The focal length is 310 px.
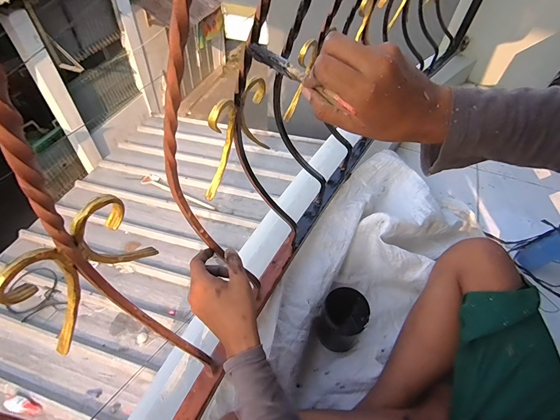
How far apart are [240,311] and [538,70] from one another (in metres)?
1.552

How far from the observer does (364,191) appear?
80.1 centimetres

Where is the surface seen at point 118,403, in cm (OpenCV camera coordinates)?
(-74.0, 89.3, 144.1)

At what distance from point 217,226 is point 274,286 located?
1658 mm

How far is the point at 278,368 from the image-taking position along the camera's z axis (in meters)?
0.530

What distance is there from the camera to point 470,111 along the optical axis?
29.0cm

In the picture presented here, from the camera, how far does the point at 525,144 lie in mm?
300

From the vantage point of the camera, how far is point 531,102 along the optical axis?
11.25 inches

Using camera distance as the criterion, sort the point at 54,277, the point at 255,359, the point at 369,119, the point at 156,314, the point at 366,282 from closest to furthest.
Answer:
1. the point at 369,119
2. the point at 255,359
3. the point at 366,282
4. the point at 156,314
5. the point at 54,277

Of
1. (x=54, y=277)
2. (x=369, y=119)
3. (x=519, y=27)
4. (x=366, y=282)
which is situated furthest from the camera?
(x=54, y=277)

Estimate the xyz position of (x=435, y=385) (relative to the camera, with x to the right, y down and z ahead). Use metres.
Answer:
(0.276, 0.310, 0.541)

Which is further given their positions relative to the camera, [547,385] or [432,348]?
[432,348]

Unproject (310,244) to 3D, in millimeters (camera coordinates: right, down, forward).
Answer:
(66, 75, 666)

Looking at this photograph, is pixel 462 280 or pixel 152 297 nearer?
pixel 462 280

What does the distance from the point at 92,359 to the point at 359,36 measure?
1819mm

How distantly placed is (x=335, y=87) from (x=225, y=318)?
28.0cm

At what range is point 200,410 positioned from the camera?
0.435m

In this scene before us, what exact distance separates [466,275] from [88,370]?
1.789 m

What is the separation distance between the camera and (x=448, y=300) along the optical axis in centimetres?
56.2

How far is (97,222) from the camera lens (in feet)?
6.984

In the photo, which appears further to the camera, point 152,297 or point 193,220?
point 152,297

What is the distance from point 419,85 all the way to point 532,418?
1.660 feet

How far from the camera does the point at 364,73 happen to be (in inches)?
10.04
